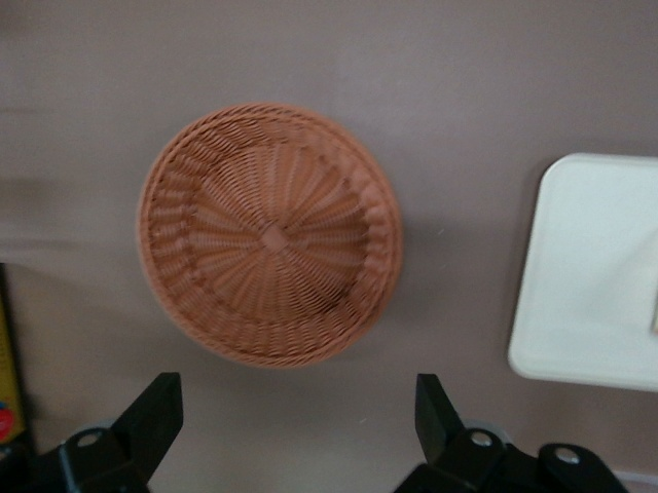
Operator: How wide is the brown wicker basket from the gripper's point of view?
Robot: 287 millimeters
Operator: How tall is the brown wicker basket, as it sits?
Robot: 59 millimeters
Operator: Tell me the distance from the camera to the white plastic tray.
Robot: 462 millimeters
